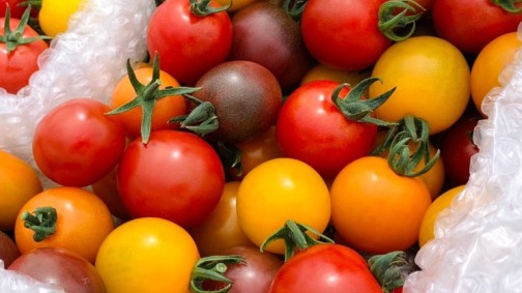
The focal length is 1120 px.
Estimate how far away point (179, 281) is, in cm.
28.5
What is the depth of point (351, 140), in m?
0.30
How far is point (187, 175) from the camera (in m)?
0.29
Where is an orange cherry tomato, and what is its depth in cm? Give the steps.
Location: (63, 222)
Endpoints: (16, 224), (112, 221)
Span in pixels = sqrt((112 - 16)^2 + (224 - 221)^2) = 96 px
Real span ≈ 2.6 cm
Distance = focal length * real span / span in pixels = 1120 * 2.6 / 96 = 30.3 cm
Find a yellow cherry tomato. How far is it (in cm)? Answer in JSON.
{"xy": [148, 268], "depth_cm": 28.2}
